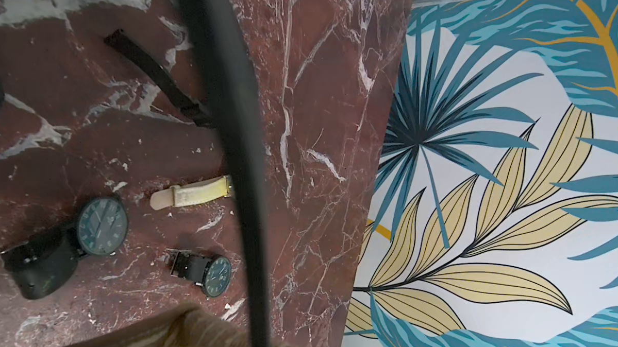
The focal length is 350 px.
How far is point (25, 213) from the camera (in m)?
0.216
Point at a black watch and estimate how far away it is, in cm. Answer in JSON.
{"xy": [210, 272], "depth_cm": 33.6}
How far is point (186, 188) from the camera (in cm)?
29.3
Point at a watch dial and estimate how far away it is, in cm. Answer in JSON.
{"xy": [103, 222], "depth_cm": 24.4}
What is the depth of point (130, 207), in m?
0.271
